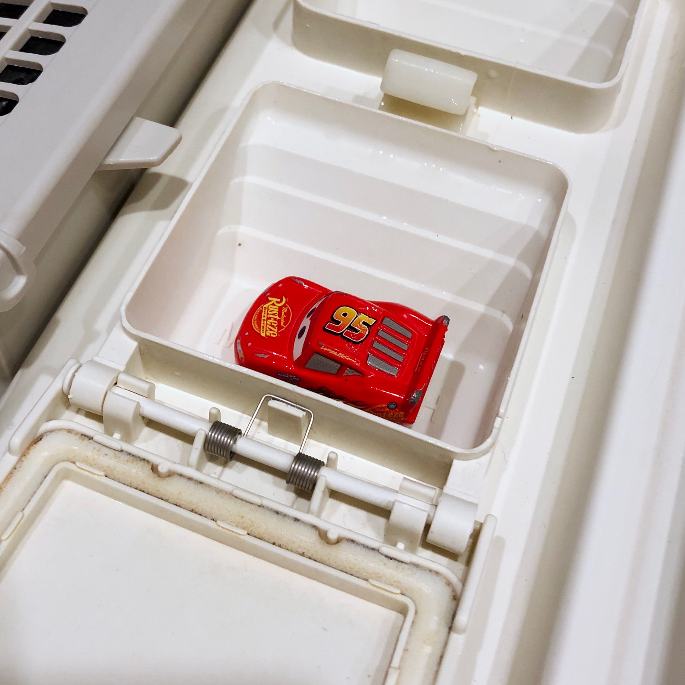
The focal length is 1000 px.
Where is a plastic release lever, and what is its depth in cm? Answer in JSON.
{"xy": [141, 146], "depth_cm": 18.3}
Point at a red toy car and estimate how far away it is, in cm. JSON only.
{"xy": [342, 346], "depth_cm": 19.0}
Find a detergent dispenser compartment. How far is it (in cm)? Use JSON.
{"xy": [359, 248], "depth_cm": 21.1}
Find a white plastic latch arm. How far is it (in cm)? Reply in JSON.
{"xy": [428, 82], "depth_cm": 20.5}
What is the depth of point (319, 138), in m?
0.21
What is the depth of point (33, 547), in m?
0.16
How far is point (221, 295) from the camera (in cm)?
21.2
